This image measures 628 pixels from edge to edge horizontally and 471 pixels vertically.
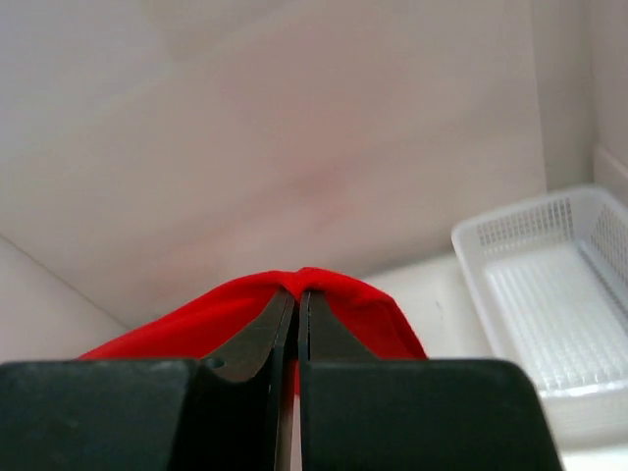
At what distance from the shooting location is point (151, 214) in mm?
833

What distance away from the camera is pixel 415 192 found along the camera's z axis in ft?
2.52

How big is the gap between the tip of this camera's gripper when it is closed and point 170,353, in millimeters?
70

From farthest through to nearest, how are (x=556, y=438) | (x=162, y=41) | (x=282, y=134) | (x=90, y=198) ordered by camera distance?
(x=90, y=198), (x=282, y=134), (x=162, y=41), (x=556, y=438)

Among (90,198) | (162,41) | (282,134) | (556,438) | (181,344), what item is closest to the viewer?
(181,344)

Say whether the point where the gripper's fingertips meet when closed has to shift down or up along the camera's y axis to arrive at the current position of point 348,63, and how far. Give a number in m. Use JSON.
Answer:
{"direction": "up", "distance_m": 0.296}

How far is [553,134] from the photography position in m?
0.68

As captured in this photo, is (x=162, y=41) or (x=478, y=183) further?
(x=478, y=183)

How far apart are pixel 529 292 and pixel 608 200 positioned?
0.20 metres

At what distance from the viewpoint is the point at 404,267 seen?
85.4cm

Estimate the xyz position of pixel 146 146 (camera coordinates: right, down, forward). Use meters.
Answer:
(-0.319, -0.173, 0.726)

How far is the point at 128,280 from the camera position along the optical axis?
0.99 m

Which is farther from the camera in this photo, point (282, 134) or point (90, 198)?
point (90, 198)

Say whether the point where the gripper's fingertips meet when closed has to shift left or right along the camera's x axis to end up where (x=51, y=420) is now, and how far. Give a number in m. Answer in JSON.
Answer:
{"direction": "left", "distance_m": 0.016}

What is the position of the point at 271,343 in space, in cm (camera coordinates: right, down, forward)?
(-1.0, 2.3, 8.6)

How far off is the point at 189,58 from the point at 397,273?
1.896ft

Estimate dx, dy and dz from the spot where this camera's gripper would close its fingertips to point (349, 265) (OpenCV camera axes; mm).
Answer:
(84, 44, 760)

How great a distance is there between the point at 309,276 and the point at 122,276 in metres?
0.97

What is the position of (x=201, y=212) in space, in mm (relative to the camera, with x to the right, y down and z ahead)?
(-243, -55, 824)

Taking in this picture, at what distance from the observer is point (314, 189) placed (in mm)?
772

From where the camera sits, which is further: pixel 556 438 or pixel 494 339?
pixel 494 339

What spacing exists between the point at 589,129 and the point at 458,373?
31.94 inches

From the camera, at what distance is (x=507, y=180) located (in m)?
0.74

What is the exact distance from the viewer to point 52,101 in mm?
676

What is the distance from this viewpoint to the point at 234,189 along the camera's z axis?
30.73 inches

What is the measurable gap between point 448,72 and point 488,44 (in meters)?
0.07

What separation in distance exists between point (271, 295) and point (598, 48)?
2.165 feet
